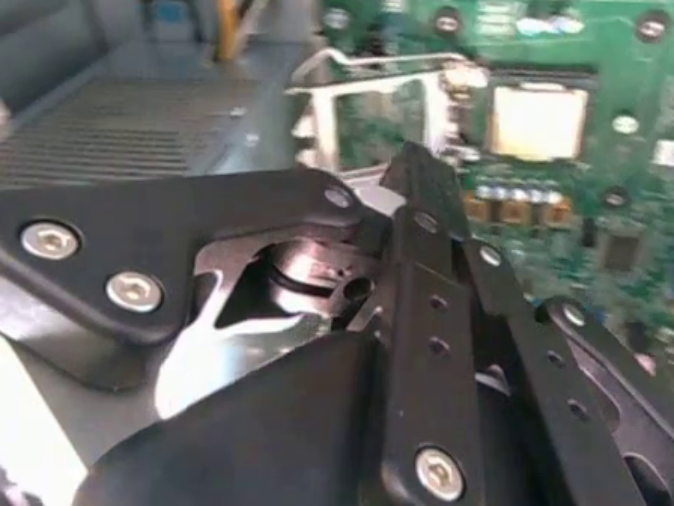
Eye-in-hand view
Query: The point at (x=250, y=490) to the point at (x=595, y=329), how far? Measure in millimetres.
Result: approx. 83 millimetres
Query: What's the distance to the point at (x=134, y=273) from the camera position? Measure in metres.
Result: approx. 0.078 metres
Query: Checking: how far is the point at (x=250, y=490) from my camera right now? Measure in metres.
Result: approx. 0.064 metres
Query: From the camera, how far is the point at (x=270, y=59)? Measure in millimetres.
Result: approx. 240 millimetres
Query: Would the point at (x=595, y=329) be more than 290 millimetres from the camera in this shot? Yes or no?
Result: no
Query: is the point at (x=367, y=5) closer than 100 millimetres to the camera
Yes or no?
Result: no
